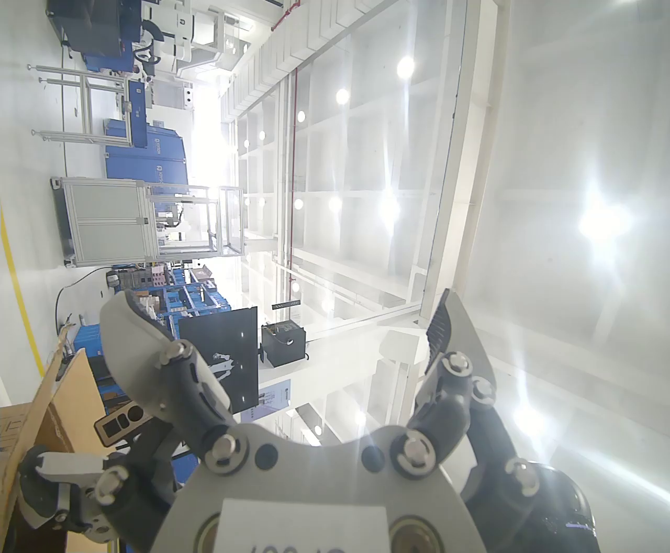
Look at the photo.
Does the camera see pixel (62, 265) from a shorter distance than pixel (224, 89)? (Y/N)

Y

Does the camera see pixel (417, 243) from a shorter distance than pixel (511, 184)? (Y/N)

N

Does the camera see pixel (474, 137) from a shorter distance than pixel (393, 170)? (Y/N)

Y

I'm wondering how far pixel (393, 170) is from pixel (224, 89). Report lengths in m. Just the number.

5.98

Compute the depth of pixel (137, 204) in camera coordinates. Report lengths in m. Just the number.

2.66

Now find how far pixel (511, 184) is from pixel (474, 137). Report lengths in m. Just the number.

0.80

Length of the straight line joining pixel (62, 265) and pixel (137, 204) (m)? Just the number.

0.93

